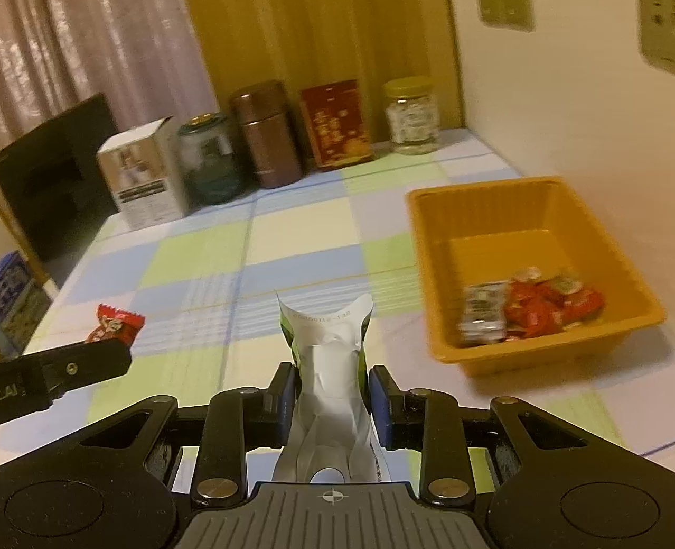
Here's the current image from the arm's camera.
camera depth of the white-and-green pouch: 13.4 centimetres.
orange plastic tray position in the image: (540, 210)
